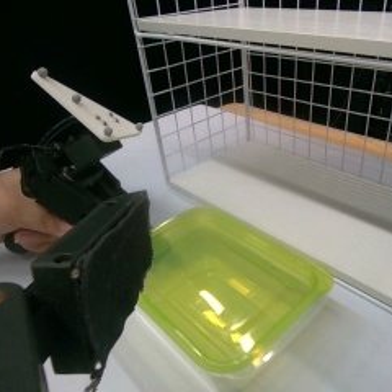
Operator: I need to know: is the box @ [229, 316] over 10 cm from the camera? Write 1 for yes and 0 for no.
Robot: 1
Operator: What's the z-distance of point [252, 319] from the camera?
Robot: 26.7 cm.
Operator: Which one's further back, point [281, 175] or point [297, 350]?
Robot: Point [281, 175].
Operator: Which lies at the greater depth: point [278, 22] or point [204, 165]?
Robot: Point [204, 165].
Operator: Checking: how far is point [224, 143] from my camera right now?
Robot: 53.6 cm.
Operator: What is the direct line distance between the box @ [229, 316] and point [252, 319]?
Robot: 1.8 cm.
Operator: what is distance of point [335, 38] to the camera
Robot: 23.0 cm.
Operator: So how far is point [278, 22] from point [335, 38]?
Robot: 10.2 cm.
